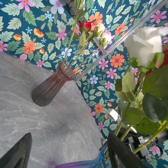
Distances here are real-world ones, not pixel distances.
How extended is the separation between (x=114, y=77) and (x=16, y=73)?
2.551 feet

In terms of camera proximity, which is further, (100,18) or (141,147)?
(100,18)

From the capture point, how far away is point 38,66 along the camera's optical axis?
62.4cm

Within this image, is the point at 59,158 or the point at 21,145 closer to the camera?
the point at 21,145

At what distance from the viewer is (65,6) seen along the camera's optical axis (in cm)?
47.7

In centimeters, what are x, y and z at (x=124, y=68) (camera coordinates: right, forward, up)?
(34.9, 87.8, 13.1)

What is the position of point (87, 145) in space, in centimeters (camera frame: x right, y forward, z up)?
(1.8, 56.5, -34.5)

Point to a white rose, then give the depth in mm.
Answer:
[145,43], 144 mm

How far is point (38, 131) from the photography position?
14.09 inches

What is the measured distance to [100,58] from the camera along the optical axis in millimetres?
991

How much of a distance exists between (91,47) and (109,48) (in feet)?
0.72

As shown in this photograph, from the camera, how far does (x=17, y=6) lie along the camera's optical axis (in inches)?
14.58

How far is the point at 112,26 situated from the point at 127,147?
2.772ft

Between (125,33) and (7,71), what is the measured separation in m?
0.96

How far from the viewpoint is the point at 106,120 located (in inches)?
34.66

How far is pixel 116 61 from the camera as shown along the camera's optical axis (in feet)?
3.04

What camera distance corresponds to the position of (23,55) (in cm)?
53.4

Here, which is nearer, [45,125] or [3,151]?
[3,151]
